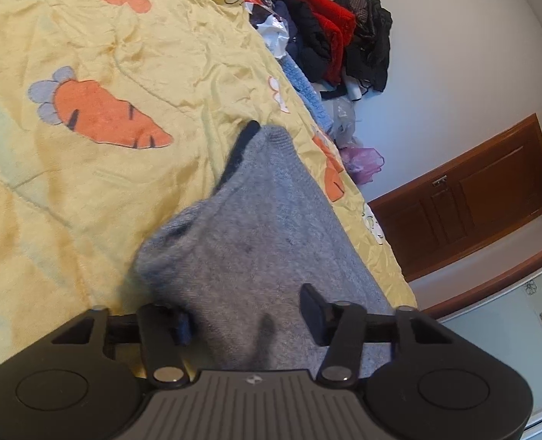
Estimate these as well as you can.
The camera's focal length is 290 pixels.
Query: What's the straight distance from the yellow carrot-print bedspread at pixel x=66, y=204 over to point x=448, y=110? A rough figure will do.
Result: 2.4 m
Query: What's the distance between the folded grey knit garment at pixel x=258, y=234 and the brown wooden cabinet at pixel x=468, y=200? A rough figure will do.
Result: 2.5 m
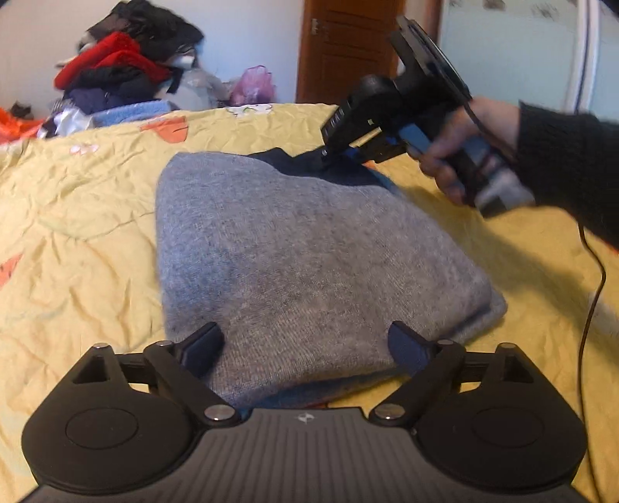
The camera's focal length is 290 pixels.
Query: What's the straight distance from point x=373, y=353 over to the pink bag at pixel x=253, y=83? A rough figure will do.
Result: 2.0 m
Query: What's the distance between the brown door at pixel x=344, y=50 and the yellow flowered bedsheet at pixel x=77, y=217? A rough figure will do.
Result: 2.4 m
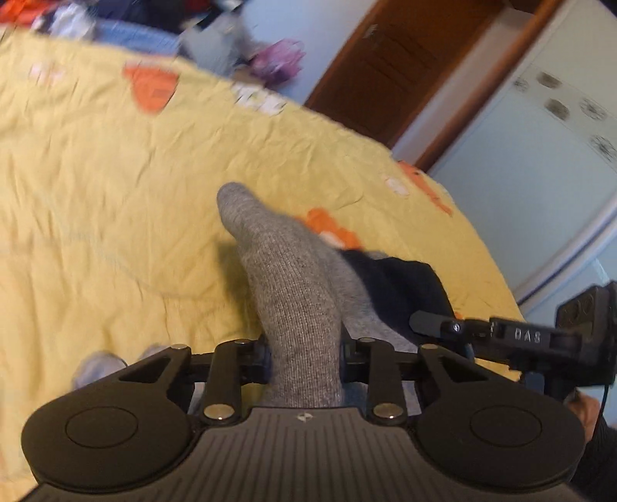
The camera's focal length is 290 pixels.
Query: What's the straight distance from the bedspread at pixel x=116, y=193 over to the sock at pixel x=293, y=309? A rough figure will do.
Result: 0.2 m
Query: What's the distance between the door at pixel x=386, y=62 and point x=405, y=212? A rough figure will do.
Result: 2.0 m
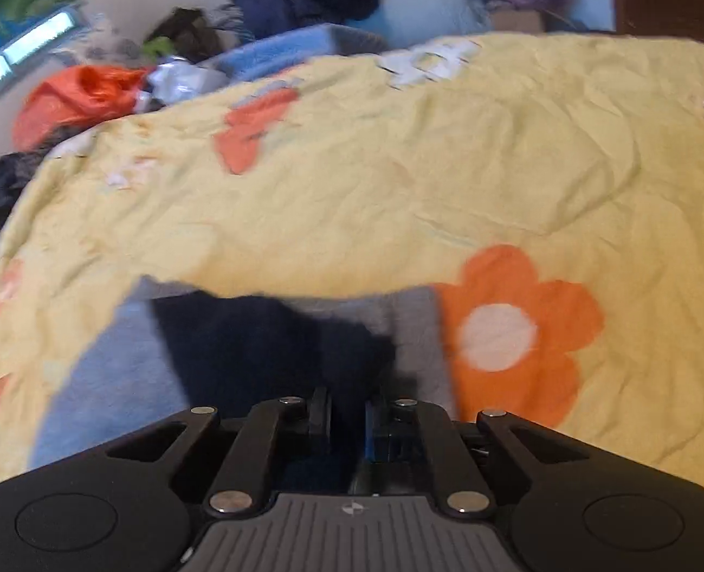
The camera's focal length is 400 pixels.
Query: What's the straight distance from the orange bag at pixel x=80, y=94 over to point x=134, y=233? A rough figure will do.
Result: 0.6 m
